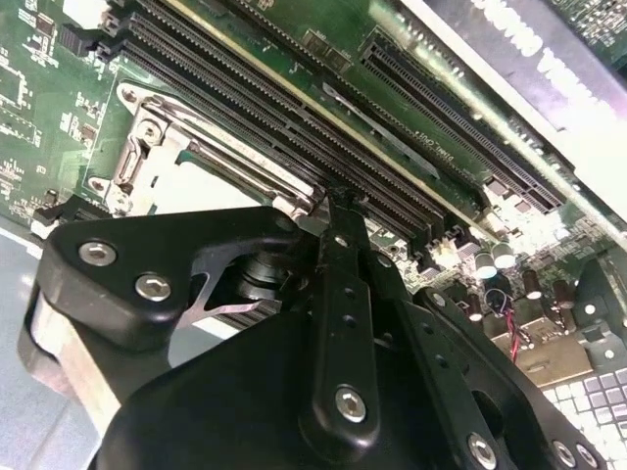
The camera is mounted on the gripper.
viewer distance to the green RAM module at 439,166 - 145 mm
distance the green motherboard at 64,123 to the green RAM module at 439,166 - 151 mm
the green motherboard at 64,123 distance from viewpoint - 158 mm
